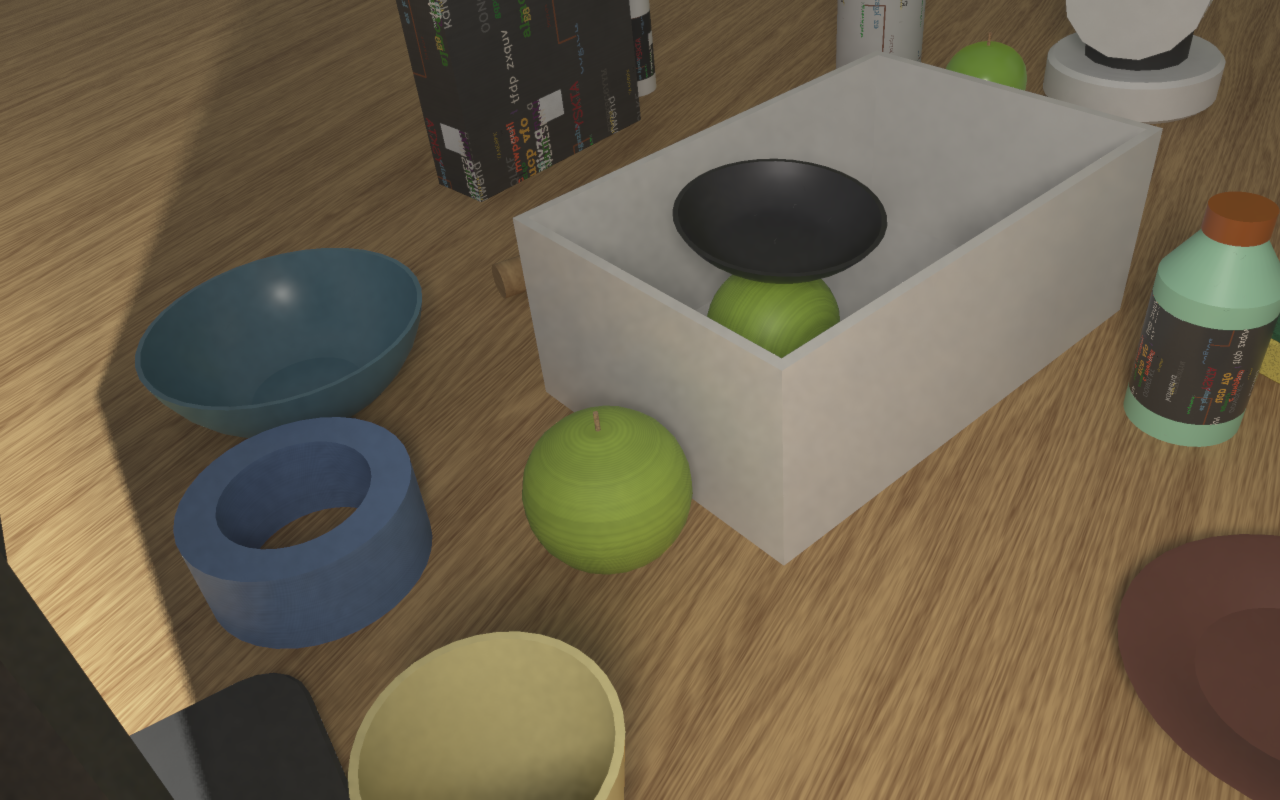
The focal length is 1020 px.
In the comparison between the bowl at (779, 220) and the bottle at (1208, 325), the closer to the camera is the bottle.
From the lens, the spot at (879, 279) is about 68.5 centimetres away.
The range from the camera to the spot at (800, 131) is 66.7 centimetres.
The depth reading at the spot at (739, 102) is 94.1 centimetres.
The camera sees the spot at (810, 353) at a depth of 43.5 centimetres.
